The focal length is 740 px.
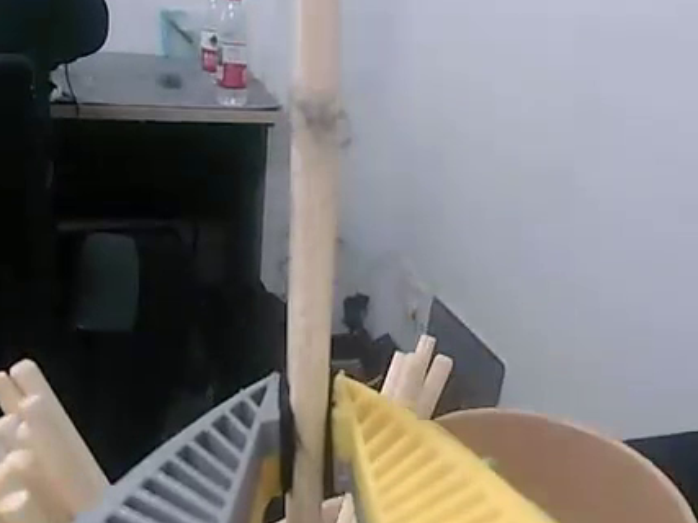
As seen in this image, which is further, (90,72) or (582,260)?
(90,72)

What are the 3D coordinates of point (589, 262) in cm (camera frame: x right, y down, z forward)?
(33.7, 0.1, 103.2)

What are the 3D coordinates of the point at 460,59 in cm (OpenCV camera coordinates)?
(19.8, -35.9, 132.0)

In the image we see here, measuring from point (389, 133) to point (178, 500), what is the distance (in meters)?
1.565

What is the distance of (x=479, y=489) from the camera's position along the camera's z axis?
0.307ft

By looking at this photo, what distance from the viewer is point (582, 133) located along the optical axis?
102.5 centimetres

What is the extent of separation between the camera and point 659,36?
2.883 ft

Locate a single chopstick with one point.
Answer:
(308,210)

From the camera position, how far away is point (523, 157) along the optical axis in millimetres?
1159

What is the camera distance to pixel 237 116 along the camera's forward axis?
1435 mm

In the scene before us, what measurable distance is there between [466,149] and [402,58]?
1.049ft

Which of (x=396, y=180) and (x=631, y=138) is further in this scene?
(x=396, y=180)

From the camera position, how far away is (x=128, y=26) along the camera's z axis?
5.658 ft

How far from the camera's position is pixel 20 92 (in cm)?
62.0

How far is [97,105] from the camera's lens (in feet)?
4.460

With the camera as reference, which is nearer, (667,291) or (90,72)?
(667,291)

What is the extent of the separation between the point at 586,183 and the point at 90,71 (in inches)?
42.40

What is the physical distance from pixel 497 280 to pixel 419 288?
289 mm
